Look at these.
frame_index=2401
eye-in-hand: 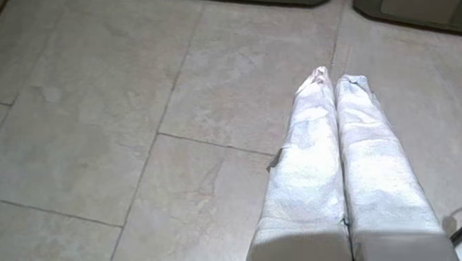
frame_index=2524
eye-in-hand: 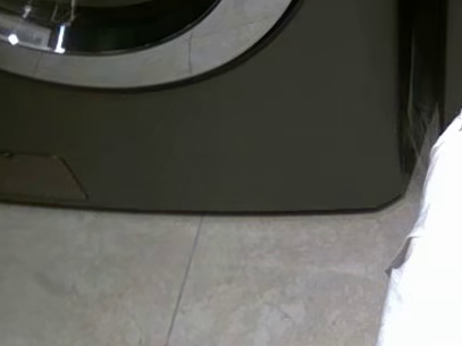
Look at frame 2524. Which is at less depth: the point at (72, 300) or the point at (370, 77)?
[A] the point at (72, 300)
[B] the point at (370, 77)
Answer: [B] the point at (370, 77)
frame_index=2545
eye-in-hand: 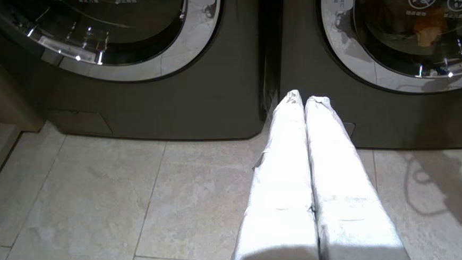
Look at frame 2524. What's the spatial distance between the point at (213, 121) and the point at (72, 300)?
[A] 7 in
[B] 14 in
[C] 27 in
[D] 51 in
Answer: [B] 14 in
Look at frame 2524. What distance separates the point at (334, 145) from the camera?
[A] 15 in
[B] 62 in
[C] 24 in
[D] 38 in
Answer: [D] 38 in
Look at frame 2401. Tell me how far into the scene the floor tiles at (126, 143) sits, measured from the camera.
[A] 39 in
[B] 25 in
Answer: [A] 39 in
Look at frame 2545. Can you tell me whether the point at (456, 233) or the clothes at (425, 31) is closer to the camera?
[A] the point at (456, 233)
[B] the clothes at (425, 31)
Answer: [B] the clothes at (425, 31)
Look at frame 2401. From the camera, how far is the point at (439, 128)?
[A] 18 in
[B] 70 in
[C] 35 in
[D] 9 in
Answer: [C] 35 in
